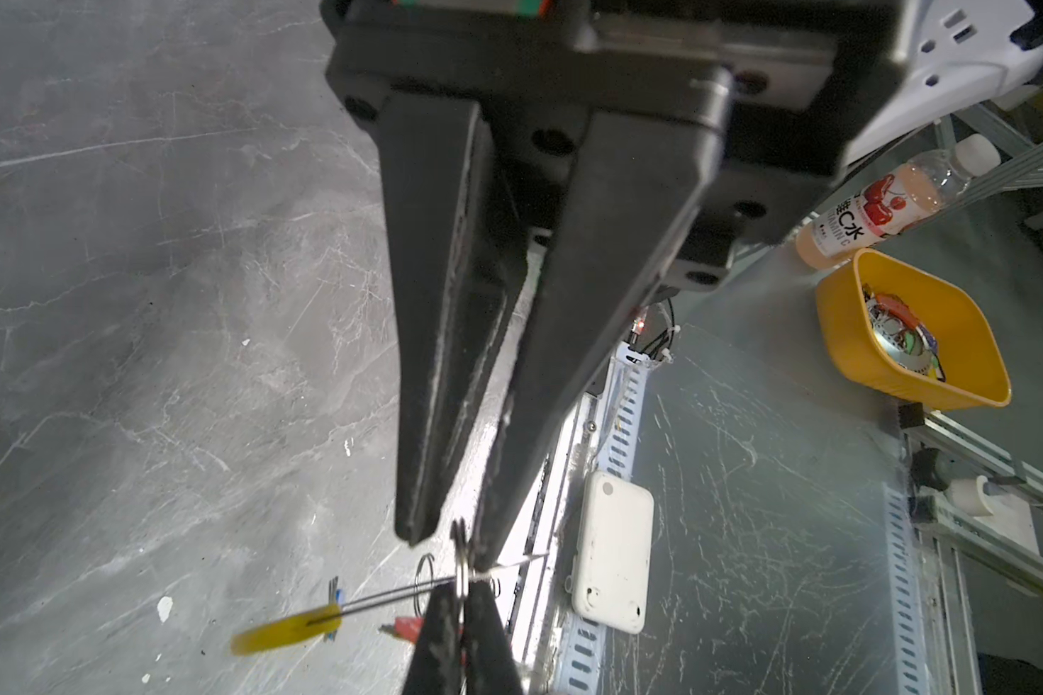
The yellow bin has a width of 10.1 inches.
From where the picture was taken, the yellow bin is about 25.7 inches away.
